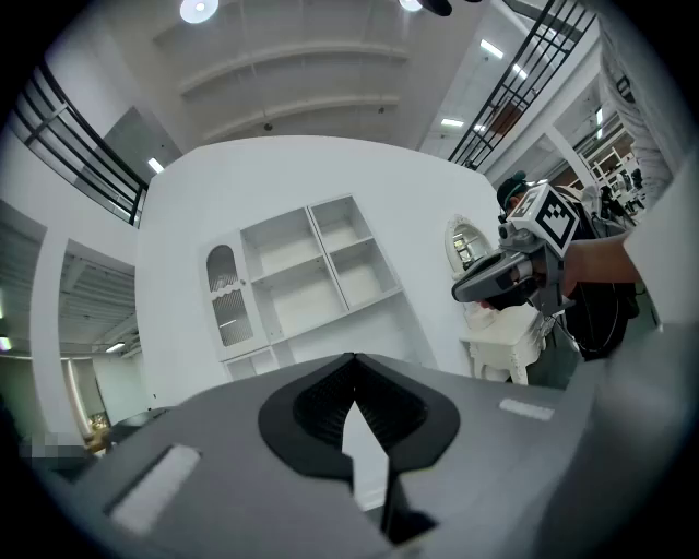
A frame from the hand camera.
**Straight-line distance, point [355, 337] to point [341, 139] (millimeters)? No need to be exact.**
Approximately 1834 mm

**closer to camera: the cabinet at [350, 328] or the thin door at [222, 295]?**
The thin door

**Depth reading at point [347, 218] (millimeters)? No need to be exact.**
Approximately 1138 mm

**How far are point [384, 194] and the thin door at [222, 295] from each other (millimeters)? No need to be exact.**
Approximately 1300 mm

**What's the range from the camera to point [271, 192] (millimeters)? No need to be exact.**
Approximately 1137 mm

